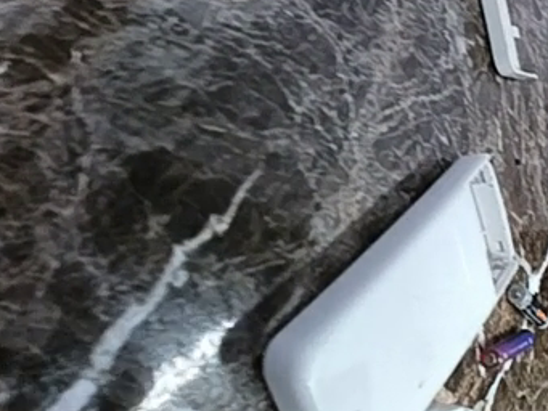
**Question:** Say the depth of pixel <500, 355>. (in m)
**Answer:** ~0.219 metres.

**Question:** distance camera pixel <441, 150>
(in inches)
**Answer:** ~8.3 inches.

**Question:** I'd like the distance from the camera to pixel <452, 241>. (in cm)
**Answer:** ~17.7 centimetres.

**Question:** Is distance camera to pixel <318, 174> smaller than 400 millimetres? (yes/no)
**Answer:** Yes.

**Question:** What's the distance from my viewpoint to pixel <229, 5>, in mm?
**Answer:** ~142 millimetres.

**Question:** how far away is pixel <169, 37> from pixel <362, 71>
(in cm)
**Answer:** ~7.4 centimetres.

